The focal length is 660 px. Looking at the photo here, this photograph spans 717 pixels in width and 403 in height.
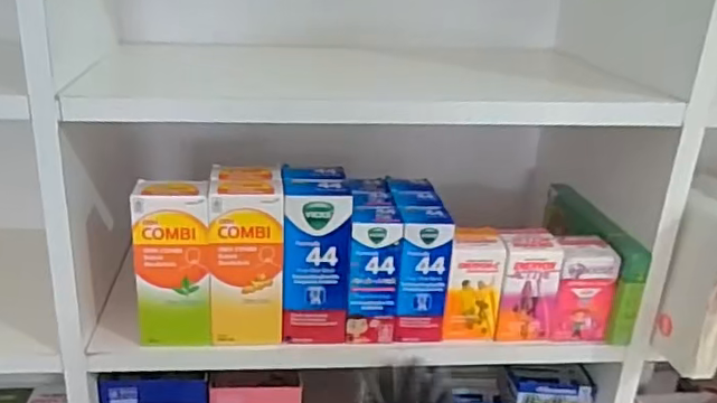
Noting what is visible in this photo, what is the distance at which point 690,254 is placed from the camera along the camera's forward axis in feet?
1.84

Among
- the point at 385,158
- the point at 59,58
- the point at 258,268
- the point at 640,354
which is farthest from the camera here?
the point at 385,158

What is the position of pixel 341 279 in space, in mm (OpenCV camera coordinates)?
(-15, 65, 551)

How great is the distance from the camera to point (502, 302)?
581mm

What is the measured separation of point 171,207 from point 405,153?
354 mm

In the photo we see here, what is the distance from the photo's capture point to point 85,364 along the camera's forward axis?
53.6 centimetres

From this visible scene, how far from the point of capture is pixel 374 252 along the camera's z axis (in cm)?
54.5

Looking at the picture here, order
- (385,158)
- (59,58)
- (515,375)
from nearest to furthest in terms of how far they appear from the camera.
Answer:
1. (59,58)
2. (515,375)
3. (385,158)

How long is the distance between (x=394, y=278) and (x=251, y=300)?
0.12 metres

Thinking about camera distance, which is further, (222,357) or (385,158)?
(385,158)

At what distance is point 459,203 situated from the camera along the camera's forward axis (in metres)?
0.82

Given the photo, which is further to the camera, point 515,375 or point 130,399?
point 515,375

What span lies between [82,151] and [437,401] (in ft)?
1.32

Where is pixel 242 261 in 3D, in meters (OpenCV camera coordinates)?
(-0.096, 0.049, 0.534)

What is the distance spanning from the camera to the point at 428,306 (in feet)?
1.88

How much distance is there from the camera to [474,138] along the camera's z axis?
79.6cm

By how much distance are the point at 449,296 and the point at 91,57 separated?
14.52 inches

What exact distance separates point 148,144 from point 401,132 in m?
0.29

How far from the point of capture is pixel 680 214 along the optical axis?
55.4 cm

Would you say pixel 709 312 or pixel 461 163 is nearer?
pixel 709 312

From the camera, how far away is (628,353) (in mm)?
616

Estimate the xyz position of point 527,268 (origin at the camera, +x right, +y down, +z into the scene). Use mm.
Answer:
(143, 57, 572)

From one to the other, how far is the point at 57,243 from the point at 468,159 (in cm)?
48.6
